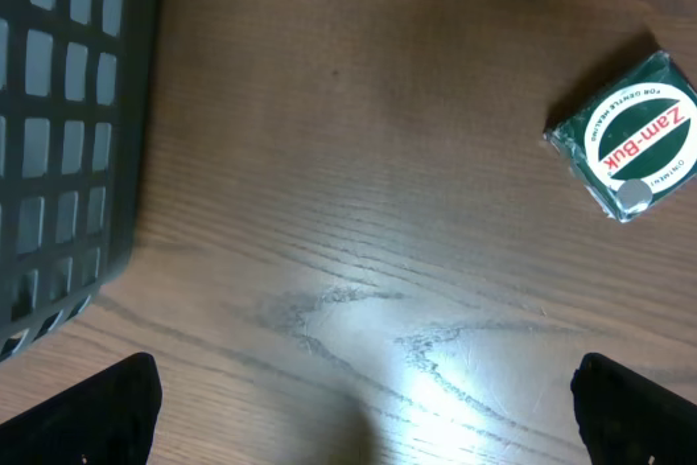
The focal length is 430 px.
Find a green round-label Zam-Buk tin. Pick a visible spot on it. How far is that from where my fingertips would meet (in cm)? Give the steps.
Where the fingertips would meet: at (358, 380), depth ≈ 9.5 cm
Green round-label Zam-Buk tin: at (644, 136), depth ≈ 21.4 cm
Ahead = object depth - fingertip depth = 21.4 - 9.5 = 11.9 cm
Right of the fingertips ≈ 14.3 cm
Down from the fingertips ≈ -8.0 cm
Distance = √(ahead² + right² + down²) = √(11.9² + 14.3² + (-8.0)²) = 20.3 cm
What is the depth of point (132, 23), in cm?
24.3
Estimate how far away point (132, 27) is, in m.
0.244
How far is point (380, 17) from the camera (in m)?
0.250
